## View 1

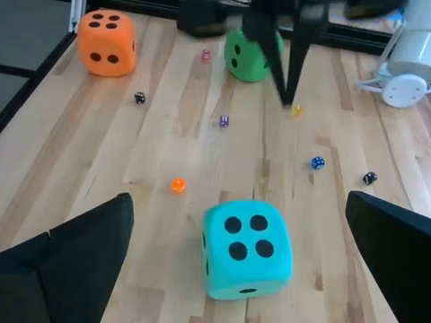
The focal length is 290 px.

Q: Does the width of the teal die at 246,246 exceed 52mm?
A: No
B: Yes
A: B: Yes
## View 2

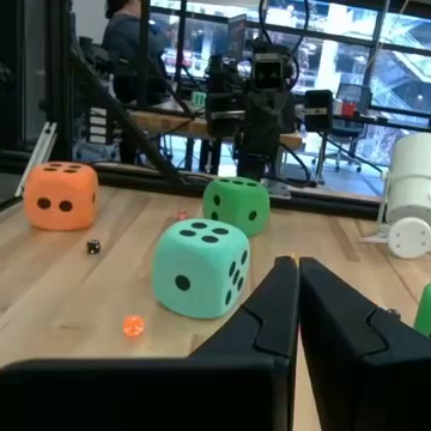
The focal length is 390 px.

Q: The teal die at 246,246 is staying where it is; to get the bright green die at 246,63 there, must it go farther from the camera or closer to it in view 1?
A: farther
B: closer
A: B: closer
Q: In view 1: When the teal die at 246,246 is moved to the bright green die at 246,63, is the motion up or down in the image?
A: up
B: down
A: A: up
